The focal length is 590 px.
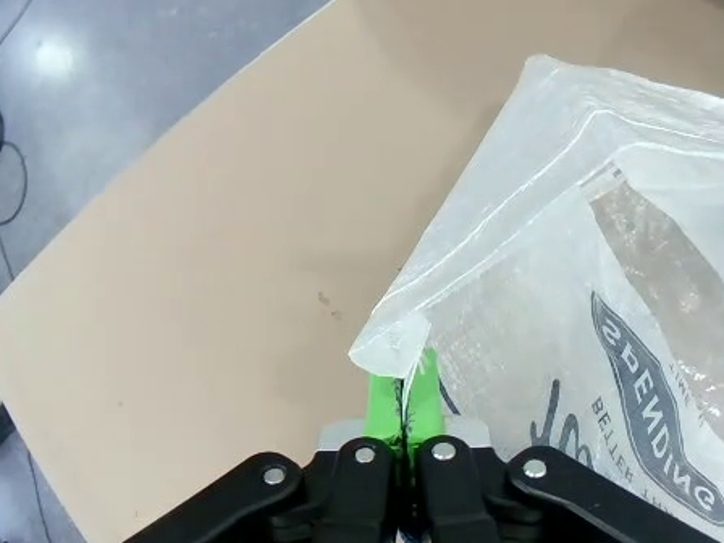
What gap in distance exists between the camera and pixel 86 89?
4.809 ft

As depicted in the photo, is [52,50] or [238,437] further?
[52,50]

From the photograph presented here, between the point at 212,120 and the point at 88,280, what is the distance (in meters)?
0.162

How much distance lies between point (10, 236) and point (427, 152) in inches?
63.28

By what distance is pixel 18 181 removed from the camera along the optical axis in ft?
5.026

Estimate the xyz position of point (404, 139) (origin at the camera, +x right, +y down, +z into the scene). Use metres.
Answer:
(0.027, -0.086, 0.376)

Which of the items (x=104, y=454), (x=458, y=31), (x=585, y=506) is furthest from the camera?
(x=104, y=454)

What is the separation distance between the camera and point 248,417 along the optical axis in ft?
1.338

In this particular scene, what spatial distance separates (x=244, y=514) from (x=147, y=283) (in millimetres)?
360

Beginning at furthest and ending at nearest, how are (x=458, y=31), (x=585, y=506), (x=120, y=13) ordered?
(x=120, y=13)
(x=458, y=31)
(x=585, y=506)

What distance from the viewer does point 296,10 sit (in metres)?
1.327

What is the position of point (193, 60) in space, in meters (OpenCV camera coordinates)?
(-0.438, -0.530, 1.389)

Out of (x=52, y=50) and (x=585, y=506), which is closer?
(x=585, y=506)

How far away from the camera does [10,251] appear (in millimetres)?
1546

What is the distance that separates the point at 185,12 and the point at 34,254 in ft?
2.617

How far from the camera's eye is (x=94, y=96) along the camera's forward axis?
1.459m

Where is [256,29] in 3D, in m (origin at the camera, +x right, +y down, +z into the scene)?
(-0.270, -0.591, 1.350)

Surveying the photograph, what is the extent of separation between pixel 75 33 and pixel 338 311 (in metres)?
1.542

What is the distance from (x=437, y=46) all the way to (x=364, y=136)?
3.08 inches

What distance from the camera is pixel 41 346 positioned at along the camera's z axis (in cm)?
45.0

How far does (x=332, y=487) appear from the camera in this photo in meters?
0.101

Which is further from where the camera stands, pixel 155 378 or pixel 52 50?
pixel 52 50

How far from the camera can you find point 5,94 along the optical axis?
5.065ft
